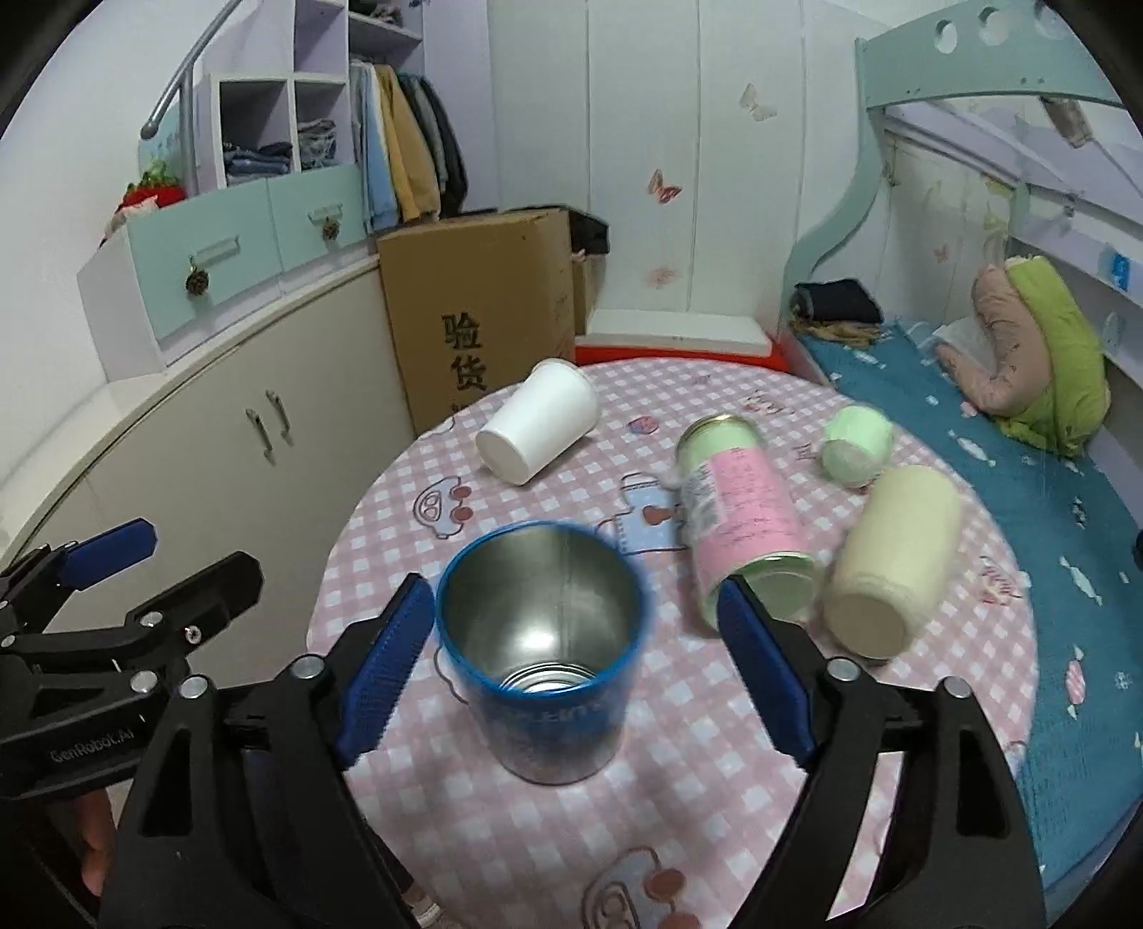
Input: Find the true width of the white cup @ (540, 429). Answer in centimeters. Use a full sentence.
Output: In reality, the white cup @ (540, 429) is 6.1 centimeters wide.
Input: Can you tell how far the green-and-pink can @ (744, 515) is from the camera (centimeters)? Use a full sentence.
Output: Along the camera's viewing axis, the green-and-pink can @ (744, 515) is 21.5 centimeters out.
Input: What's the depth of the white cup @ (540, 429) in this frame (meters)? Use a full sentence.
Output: The z-distance from the camera to the white cup @ (540, 429) is 0.327 meters.
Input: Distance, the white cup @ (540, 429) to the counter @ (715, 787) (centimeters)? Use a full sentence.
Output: The white cup @ (540, 429) and the counter @ (715, 787) are 26.1 centimeters apart.
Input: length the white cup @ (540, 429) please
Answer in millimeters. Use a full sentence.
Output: The estimated length of the white cup @ (540, 429) is 107 millimeters.
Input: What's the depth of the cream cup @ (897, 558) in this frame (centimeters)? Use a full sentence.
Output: From the viewpoint of this photo, the cream cup @ (897, 558) is 17.6 centimeters away.
